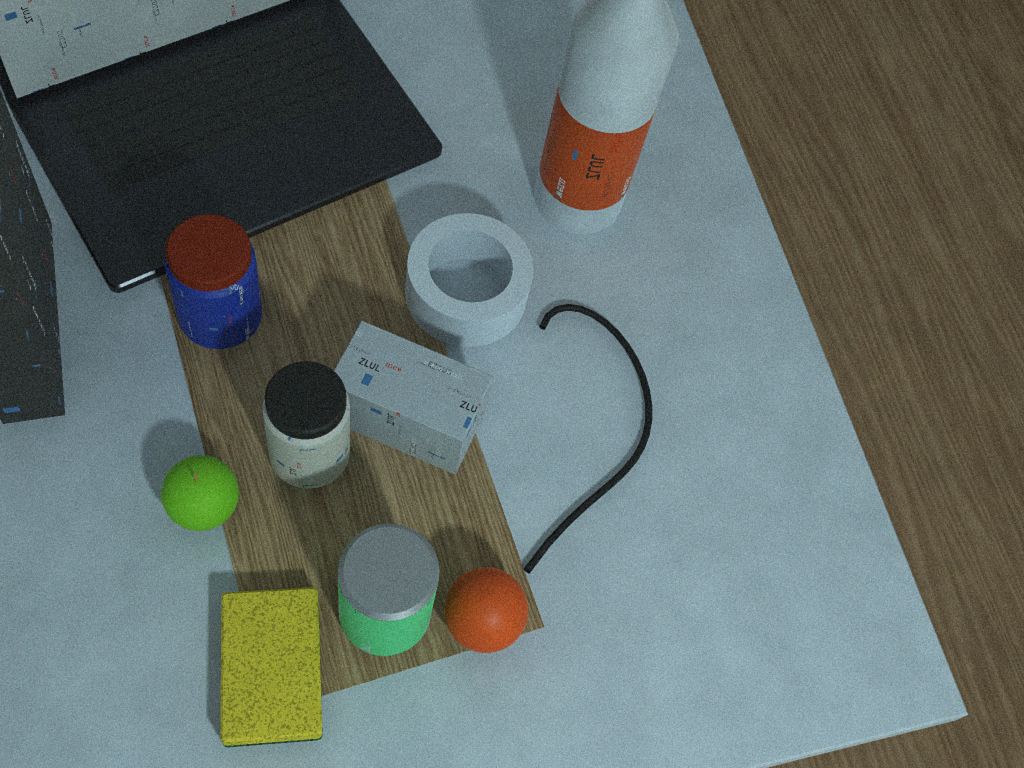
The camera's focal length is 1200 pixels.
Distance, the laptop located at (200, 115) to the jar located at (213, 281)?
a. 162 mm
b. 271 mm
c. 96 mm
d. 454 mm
b
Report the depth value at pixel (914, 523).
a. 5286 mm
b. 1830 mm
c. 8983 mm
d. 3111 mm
b
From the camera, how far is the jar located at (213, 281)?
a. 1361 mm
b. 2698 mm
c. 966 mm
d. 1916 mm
c
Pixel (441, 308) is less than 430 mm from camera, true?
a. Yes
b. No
b
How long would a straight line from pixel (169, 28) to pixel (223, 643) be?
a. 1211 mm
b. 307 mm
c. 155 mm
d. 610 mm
d
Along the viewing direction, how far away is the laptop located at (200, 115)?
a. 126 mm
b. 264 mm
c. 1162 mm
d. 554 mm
c
